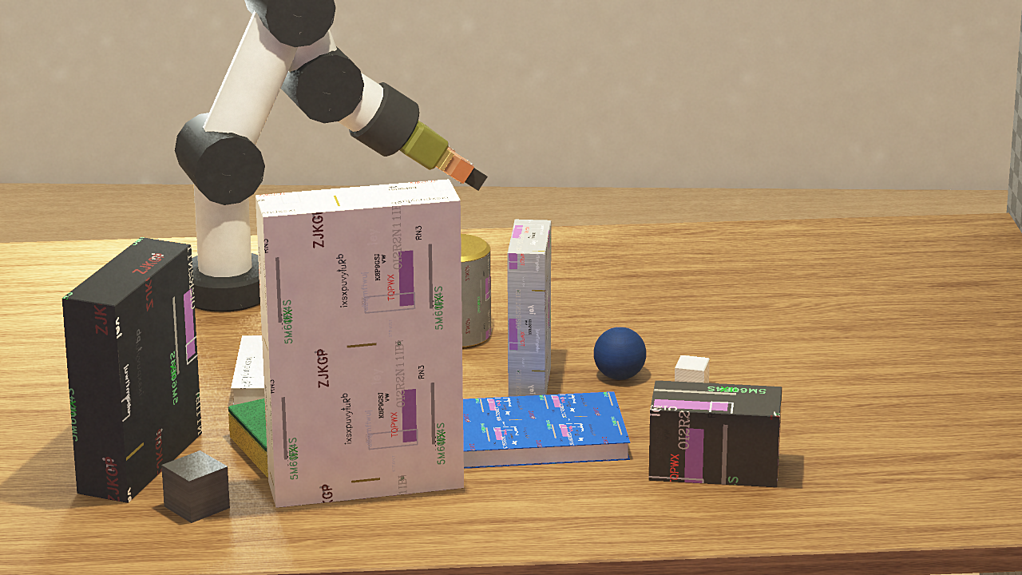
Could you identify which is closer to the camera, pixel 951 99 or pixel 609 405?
pixel 609 405

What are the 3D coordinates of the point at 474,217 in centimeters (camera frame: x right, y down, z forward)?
(-7.8, -15.0, 578.2)

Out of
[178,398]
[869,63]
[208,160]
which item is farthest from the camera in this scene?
[869,63]

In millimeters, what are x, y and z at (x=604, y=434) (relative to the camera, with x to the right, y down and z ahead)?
(94, 148, 2717)

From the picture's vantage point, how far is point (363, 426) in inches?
102.47

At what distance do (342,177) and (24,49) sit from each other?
745mm

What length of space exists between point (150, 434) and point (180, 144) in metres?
0.49

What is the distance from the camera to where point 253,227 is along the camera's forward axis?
225.88 inches

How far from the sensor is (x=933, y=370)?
289.6 cm

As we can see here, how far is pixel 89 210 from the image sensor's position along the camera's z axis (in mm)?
5829

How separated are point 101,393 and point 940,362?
3.021 ft

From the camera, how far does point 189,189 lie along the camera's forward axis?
5938 millimetres

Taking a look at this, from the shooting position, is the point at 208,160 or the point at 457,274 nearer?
the point at 457,274

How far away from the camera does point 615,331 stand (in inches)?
112.56

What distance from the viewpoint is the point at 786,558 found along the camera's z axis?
253.4cm

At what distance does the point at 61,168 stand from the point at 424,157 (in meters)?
3.02

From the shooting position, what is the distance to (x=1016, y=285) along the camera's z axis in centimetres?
310.5

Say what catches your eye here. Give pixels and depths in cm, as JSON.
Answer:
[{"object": "book", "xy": [543, 430], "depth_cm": 272.6}, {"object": "box", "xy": [132, 368], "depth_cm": 259.6}]
